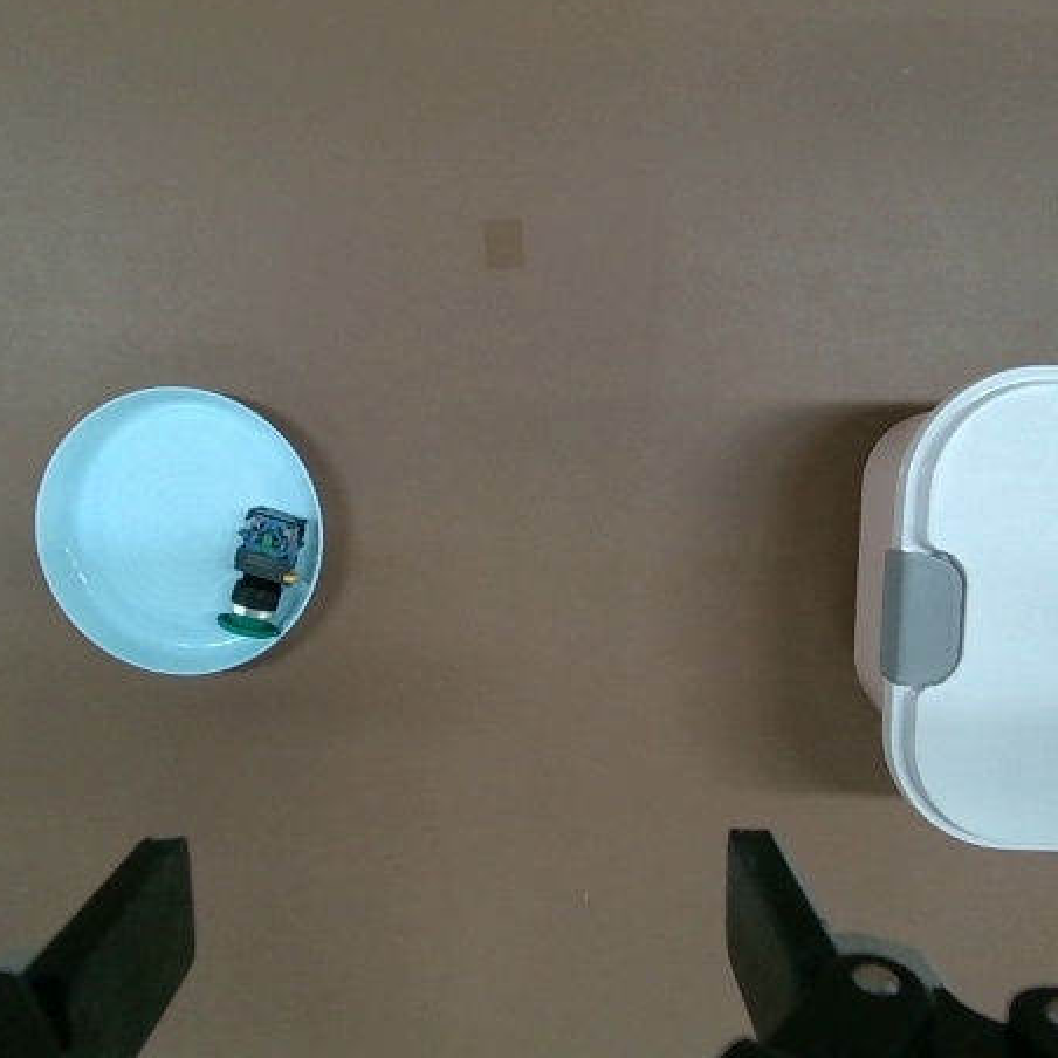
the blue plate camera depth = 0.584 metres
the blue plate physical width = 0.182 metres
